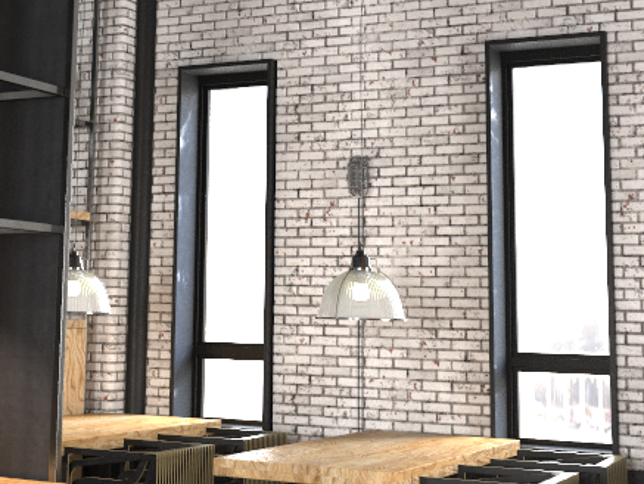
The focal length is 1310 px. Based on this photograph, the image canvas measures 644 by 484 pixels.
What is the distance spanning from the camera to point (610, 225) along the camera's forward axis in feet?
27.8

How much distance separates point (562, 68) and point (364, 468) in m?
3.60

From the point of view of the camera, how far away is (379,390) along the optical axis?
30.0 feet

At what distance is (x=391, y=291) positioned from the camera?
24.8 feet

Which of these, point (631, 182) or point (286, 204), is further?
point (286, 204)

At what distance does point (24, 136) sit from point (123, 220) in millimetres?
3851

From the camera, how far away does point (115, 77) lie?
985 cm

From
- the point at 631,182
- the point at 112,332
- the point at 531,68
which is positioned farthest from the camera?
the point at 112,332

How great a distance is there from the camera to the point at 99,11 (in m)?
9.76

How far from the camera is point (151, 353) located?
9913mm

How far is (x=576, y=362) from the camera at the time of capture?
8.82 metres

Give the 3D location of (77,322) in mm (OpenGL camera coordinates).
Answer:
(-1779, -584, -9521)

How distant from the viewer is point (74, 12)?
5.89m

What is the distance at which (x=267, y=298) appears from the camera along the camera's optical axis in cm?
945

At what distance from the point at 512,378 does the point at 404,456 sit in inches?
76.8

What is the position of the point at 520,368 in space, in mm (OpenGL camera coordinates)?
(1316, -825, -9015)

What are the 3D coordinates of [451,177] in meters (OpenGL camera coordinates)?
(0.88, 0.44, -9.00)

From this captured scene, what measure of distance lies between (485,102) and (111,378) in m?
3.39

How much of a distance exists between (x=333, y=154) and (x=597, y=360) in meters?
2.26

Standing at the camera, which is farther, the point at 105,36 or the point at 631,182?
the point at 105,36

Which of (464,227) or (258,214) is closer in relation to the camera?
(464,227)

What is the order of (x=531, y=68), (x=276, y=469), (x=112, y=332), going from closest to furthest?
(x=276, y=469), (x=531, y=68), (x=112, y=332)

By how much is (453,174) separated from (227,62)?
194 centimetres
